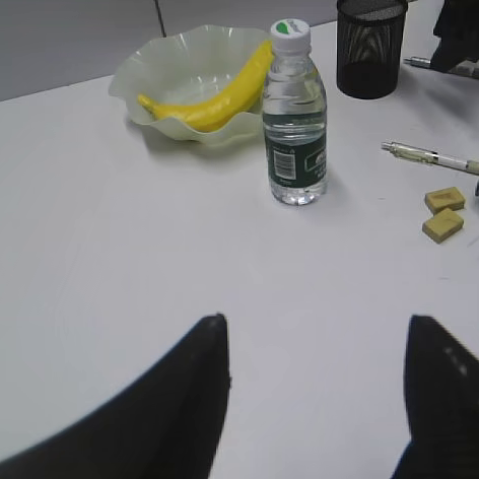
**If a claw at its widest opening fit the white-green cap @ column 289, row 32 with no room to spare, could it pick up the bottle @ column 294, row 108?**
No

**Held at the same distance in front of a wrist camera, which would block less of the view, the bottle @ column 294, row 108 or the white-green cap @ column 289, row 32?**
The white-green cap

